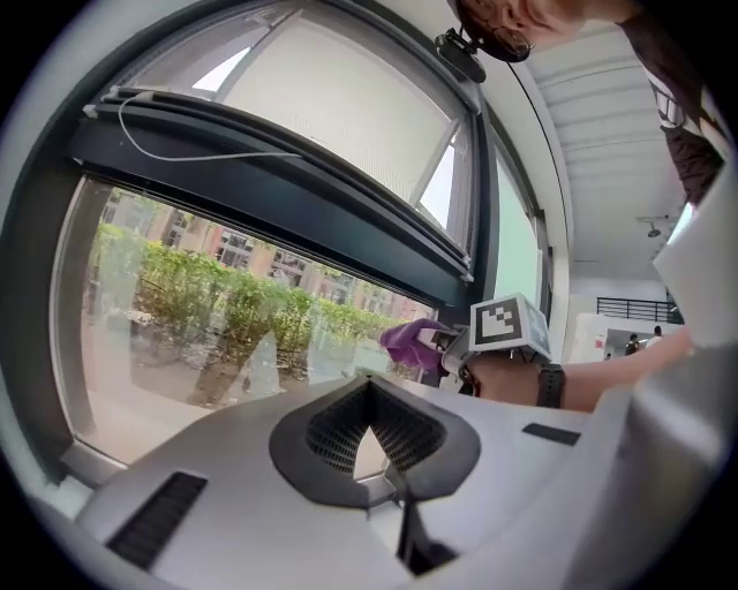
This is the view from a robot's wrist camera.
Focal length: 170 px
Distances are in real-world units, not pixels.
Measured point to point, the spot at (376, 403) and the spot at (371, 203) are 23.2 cm apart.
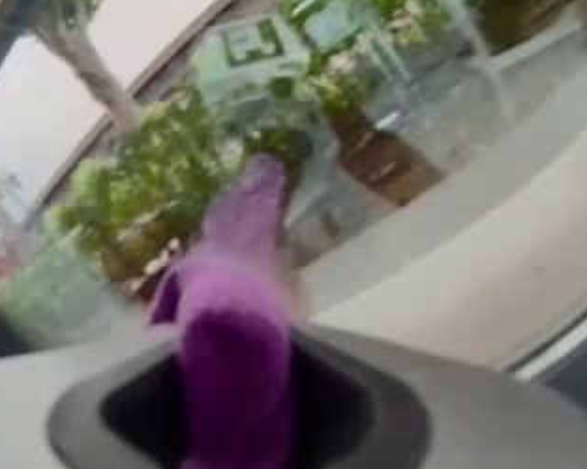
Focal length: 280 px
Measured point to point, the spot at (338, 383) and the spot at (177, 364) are 4.9 cm apart.
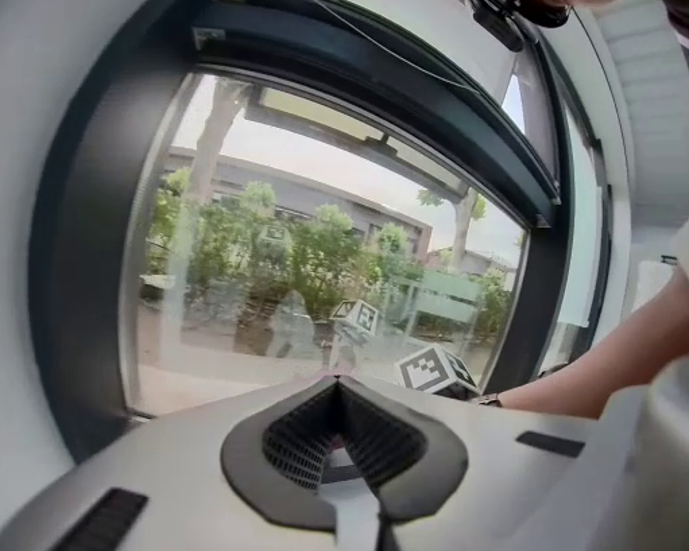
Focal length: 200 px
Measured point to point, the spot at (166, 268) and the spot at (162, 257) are 1.9 cm apart.
